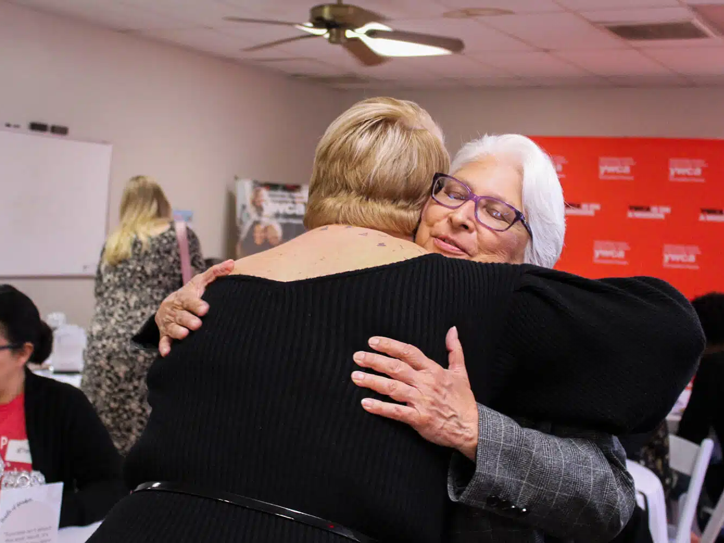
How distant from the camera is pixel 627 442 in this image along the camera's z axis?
2.92 metres

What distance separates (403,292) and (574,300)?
23 centimetres

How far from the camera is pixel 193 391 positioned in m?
1.07

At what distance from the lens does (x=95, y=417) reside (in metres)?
2.43

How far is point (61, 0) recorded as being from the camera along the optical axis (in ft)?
18.3

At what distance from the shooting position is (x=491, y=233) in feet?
5.18

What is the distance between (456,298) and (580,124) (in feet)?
23.9

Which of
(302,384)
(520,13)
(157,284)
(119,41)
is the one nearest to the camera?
(302,384)

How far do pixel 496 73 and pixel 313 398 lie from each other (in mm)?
6852

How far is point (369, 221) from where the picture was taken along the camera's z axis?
1.16 meters

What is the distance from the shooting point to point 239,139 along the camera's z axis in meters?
7.92

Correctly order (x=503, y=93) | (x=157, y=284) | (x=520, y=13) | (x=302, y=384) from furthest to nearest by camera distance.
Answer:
1. (x=503, y=93)
2. (x=520, y=13)
3. (x=157, y=284)
4. (x=302, y=384)

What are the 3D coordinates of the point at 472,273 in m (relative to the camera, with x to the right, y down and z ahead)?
(0.14, 0.00, 1.07)

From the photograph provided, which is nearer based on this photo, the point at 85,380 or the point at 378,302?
the point at 378,302

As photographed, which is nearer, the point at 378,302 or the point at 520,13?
the point at 378,302

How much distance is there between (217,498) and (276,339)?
20 centimetres

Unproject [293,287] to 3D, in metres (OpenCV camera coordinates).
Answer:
(-0.09, 0.02, 1.04)

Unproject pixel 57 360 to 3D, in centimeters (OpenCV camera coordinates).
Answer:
(-169, 50, 458)

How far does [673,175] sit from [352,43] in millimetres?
3107

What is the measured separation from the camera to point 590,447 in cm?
117

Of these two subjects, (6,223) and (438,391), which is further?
(6,223)

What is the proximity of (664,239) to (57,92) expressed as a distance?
4.90 meters

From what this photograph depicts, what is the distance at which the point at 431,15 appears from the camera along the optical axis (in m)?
5.40
